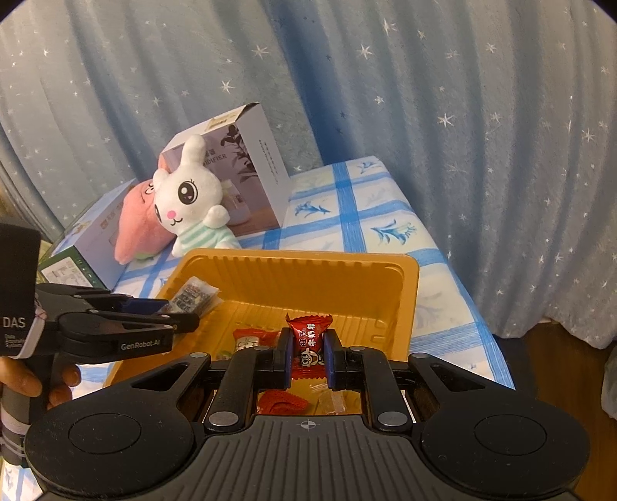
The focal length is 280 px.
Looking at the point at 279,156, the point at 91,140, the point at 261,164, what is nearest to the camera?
the point at 261,164

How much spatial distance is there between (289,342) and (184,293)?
0.198 meters

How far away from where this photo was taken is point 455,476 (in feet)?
0.120

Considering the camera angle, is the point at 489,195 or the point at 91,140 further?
the point at 91,140

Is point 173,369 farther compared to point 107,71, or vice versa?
point 107,71

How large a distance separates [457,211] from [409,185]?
0.440 ft

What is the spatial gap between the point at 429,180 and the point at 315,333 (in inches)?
20.52

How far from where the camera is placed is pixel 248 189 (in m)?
0.405

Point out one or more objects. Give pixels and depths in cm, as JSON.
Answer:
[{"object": "small red-wrapped milk candy", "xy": [311, 339], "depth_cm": 13.0}]

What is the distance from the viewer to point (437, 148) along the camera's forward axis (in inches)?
19.46

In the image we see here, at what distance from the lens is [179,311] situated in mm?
259

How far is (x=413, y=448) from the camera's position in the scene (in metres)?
0.047

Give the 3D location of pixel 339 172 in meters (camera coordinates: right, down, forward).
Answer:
(0.061, -0.182, 0.534)

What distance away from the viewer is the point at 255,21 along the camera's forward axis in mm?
375

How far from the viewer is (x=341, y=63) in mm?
443

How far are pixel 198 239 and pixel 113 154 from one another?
1.931 ft

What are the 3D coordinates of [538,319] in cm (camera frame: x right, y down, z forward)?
(85.8, 19.5, 80.5)

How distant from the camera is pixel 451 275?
0.945 ft
